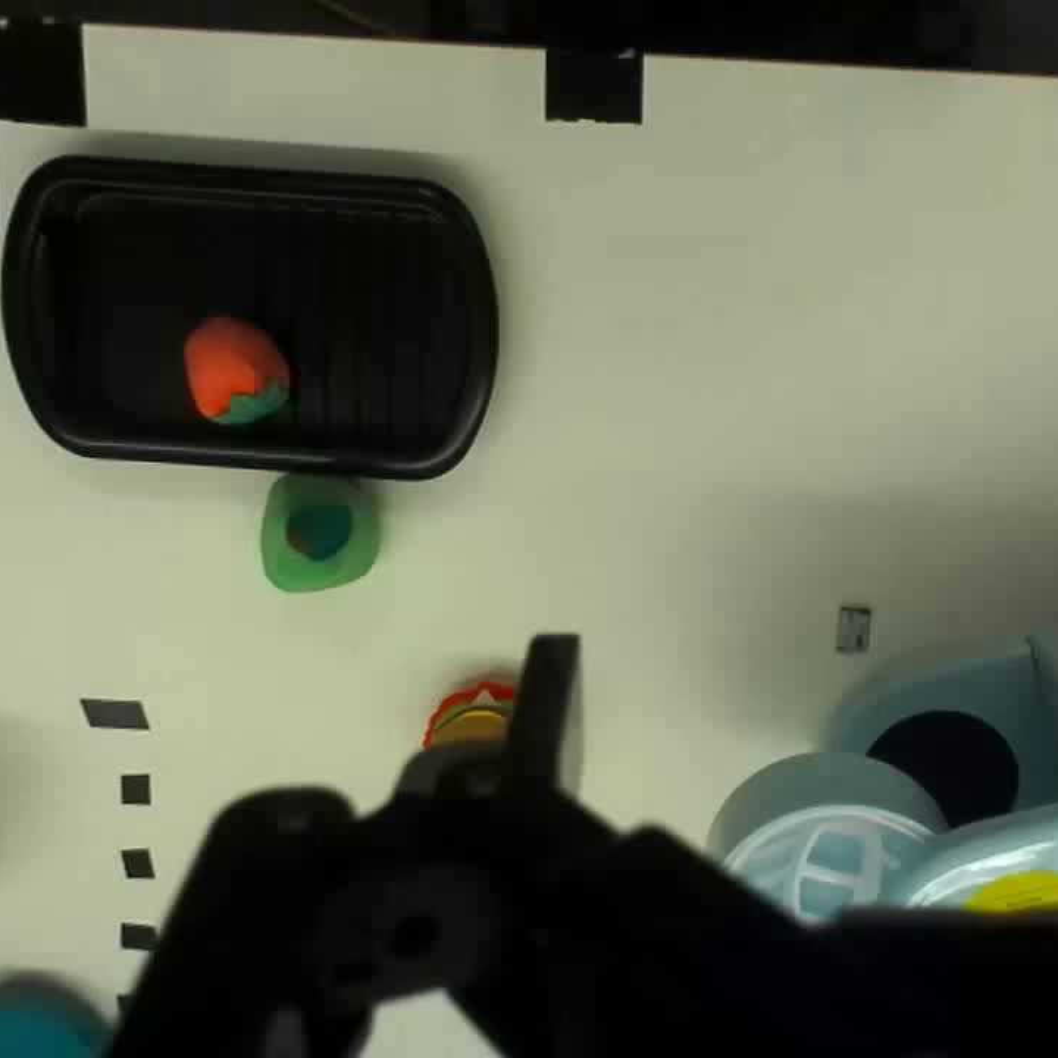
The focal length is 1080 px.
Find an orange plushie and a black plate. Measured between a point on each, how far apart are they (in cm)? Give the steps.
Orange plushie: at (232, 357), depth ≈ 54.3 cm
Black plate: at (155, 244), depth ≈ 57.1 cm
Gap across the image ≈ 8.3 cm
Depth gap = 57.1 - 54.3 = 2.8 cm
Total distance = √(gap across the image² + depth gap²) = √(8.3² + 2.8²) = 8.8 cm
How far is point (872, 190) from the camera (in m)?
0.553
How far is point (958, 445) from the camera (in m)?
0.581
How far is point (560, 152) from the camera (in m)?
0.555
